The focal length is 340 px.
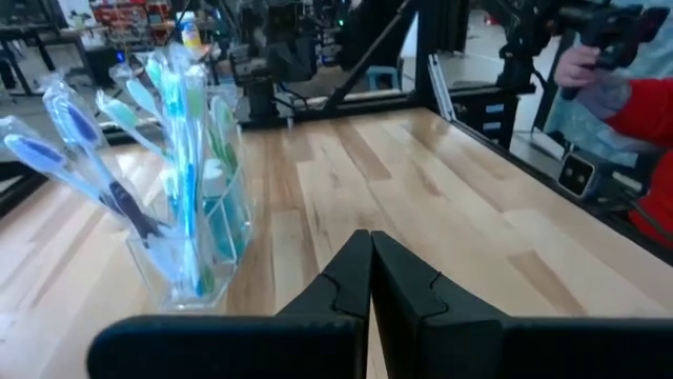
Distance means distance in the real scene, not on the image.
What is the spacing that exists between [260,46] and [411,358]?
0.511 meters

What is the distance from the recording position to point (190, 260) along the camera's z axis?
30.3cm

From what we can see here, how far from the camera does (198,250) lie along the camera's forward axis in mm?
306

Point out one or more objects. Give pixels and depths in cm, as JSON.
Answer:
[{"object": "holder", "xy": [187, 285], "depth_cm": 30.8}]

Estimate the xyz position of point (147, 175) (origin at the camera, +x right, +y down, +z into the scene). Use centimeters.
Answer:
(-29.3, -2.7, 52.0)

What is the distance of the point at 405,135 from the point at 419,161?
0.099 metres

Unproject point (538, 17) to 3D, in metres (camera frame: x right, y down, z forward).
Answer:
(0.433, -0.379, 0.728)

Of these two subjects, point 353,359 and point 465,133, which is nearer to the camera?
point 353,359

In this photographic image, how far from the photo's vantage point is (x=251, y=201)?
0.435 m

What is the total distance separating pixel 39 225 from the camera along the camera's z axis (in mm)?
415

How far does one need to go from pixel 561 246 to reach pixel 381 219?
7.14 inches

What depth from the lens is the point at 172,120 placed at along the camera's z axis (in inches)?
10.83

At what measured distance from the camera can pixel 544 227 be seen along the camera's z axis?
0.359m

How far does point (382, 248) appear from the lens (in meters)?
0.092

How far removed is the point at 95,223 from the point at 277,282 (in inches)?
10.38

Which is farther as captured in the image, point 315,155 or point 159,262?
point 315,155

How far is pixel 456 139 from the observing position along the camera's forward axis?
55.8 cm

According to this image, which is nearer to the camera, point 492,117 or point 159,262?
point 159,262
